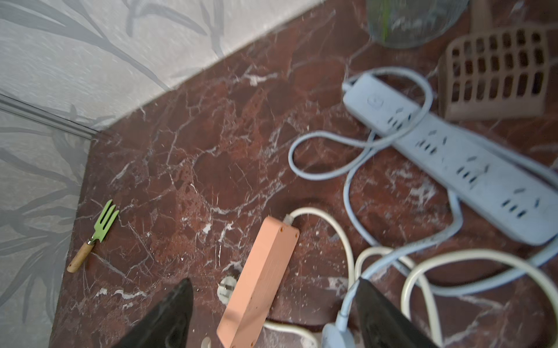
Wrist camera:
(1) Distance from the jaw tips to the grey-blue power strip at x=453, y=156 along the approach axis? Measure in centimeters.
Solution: 13.3 centimeters
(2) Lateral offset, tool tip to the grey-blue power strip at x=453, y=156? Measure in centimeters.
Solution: right: 19.1 centimeters
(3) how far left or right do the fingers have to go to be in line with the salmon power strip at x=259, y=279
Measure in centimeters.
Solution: left: 1.8 centimeters
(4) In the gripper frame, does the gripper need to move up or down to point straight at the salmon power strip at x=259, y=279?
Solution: down
